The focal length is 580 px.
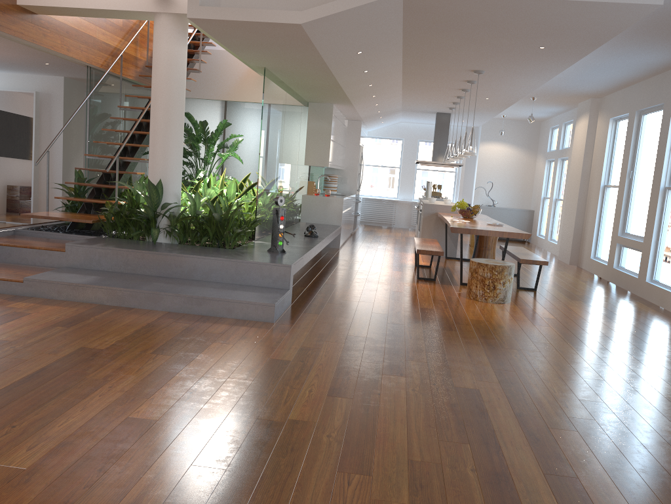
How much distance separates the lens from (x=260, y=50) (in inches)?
213

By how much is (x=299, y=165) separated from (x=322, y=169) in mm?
2570

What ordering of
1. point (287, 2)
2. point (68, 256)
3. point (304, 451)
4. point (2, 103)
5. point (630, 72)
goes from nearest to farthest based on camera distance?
point (304, 451)
point (287, 2)
point (68, 256)
point (630, 72)
point (2, 103)

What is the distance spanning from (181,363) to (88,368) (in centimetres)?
51

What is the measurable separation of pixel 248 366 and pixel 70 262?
2.68 m

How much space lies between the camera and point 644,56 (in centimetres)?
631

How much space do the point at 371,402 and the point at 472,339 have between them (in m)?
1.67

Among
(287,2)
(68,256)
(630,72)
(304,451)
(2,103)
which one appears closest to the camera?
(304,451)

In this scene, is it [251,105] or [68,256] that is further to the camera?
[251,105]

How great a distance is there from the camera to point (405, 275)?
7.29 m

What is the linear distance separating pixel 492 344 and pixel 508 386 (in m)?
0.91

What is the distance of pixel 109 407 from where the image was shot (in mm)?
2780

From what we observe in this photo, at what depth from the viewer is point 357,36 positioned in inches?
200

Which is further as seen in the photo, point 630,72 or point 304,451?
point 630,72

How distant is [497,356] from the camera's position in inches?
163

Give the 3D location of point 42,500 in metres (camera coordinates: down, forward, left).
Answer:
(0.85, 2.00, 1.01)

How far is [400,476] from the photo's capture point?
7.70 feet

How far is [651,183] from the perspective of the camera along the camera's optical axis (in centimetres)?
727

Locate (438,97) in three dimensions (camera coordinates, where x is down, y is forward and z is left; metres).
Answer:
(-2.47, 9.32, -1.64)

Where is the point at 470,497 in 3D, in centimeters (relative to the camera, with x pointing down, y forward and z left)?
(94, 223, -52)

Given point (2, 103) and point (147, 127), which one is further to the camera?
point (2, 103)

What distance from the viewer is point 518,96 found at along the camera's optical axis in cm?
859

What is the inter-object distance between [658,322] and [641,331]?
23.9 inches
